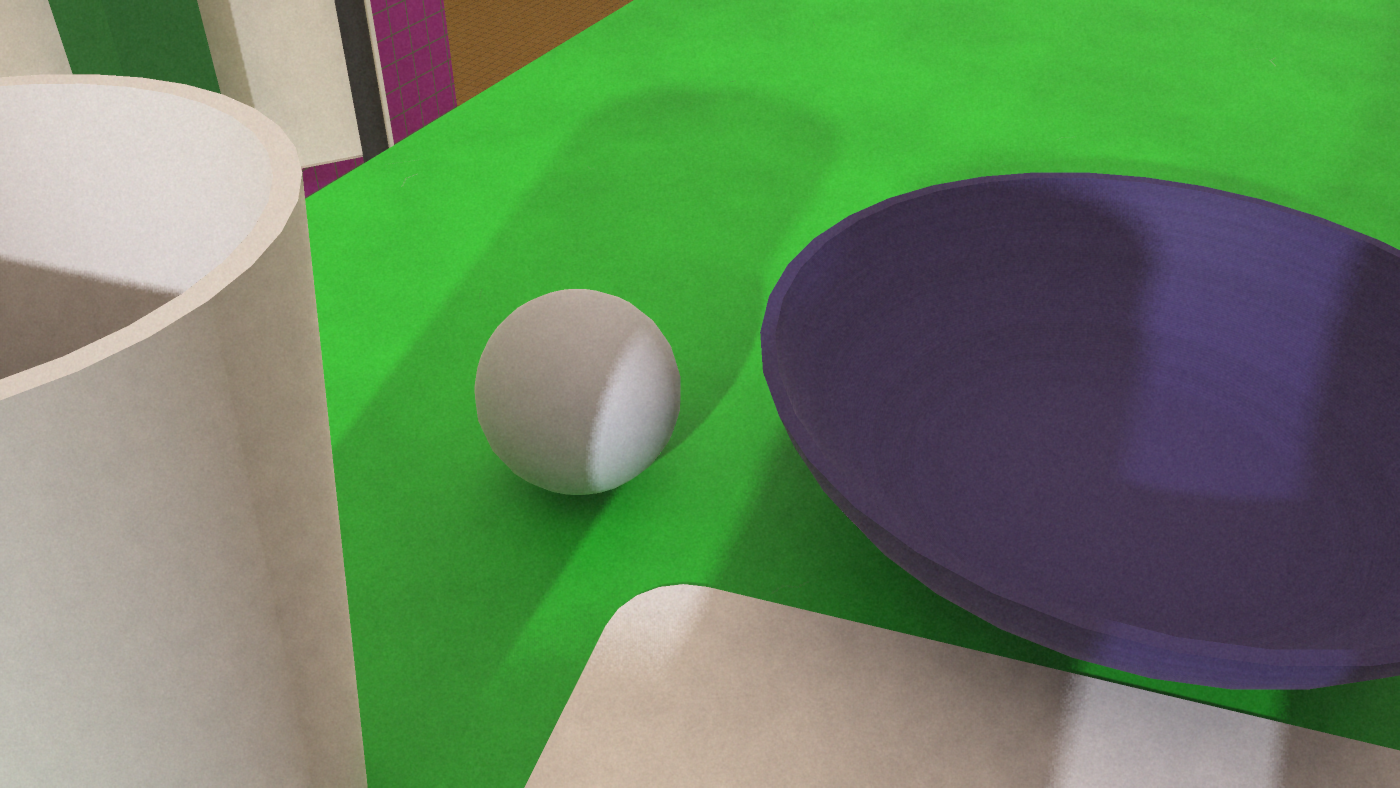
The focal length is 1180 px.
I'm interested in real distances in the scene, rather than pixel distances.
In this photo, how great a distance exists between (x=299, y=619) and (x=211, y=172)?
5.6 cm

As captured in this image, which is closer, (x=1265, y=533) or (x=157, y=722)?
(x=157, y=722)

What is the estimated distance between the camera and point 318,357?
0.448 feet

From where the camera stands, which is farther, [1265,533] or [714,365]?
[714,365]

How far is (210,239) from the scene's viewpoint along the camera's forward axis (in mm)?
152

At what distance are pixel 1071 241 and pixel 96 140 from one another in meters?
0.22

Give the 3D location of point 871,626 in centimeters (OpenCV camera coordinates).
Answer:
(3.2, 4.4, 22.2)

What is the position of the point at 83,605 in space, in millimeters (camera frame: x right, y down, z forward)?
(-58, 20, 111)

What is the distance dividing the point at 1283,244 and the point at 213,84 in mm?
1017

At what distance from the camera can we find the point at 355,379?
0.28 m

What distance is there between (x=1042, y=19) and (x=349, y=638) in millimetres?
417

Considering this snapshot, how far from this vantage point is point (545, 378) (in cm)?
22.5

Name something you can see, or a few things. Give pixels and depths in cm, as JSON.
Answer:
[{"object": "ball", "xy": [577, 391], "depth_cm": 22.5}]

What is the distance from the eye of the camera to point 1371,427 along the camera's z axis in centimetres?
25.0

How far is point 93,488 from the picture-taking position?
4.14 inches

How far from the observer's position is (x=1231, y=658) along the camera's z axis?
0.550ft

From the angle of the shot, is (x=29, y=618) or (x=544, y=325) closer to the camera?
(x=29, y=618)

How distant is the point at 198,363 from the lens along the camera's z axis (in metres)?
0.11
